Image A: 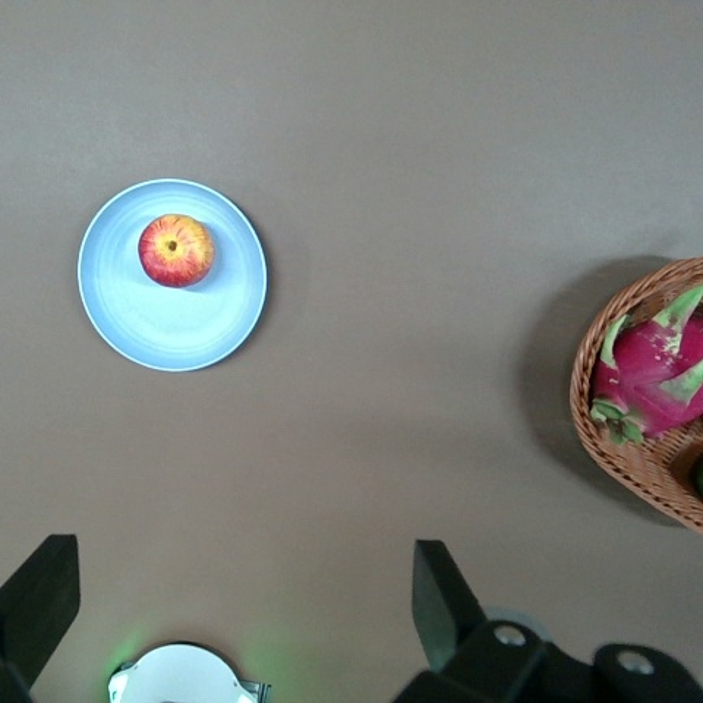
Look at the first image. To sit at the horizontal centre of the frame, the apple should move right.
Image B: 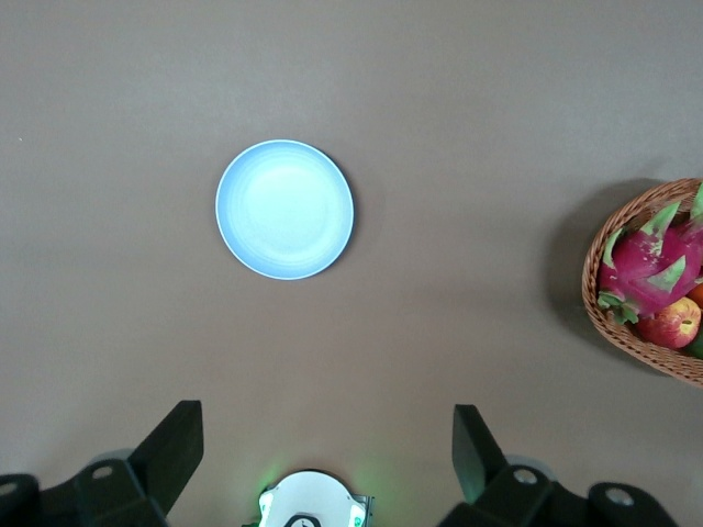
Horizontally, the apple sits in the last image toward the right.
